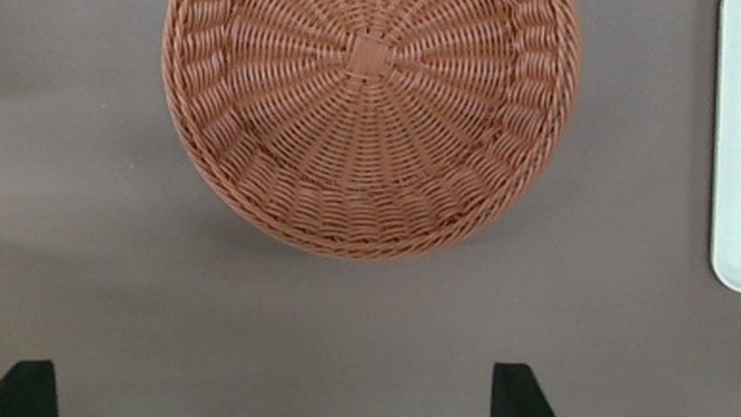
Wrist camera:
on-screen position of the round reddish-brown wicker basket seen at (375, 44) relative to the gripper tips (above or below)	above
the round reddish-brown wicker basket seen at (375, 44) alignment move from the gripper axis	right 4.4 cm, up 5.4 cm
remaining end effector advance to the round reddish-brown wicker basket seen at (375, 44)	41.3 cm
